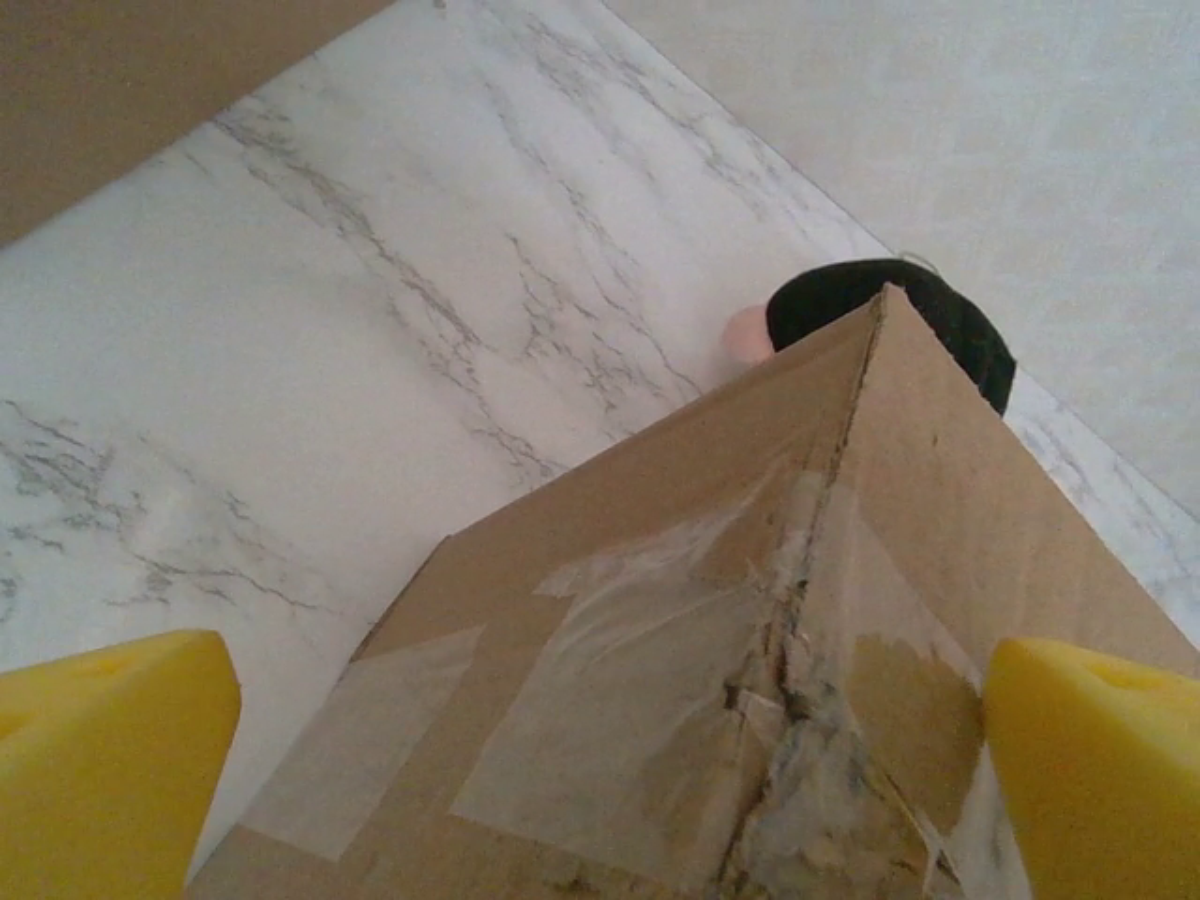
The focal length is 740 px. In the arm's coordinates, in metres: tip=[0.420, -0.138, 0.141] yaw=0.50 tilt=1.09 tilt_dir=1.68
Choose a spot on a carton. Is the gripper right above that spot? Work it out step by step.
Carton: pixel (689, 674)
Going straight down, the gripper lands at: (604, 675)
Error right in the image ~ 0.002 m
Error up in the image ~ -0.001 m
Image right, in the arm's axes = (cos(yaw), sin(yaw)) = (cos(0.50), sin(0.50)) = (0.878, 0.479)
Image up, in the arm's axes = (-sin(yaw), cos(yaw)) = (-0.479, 0.878)
Move = error right * image right + error up * image up = 0.002 * (0.878, 0.479) + (-0.001) * (-0.479, 0.878) = (0.002, 0.000) m
New position = tip + move = (0.420, -0.138) + (0.002, 0.000) = (0.422, -0.138) m
Distance to move = sqrt(0.002**2 + 0.000**2) = 0.002 m
Lined up (within 0.02 m)? 0.002 < 0.02, so yes
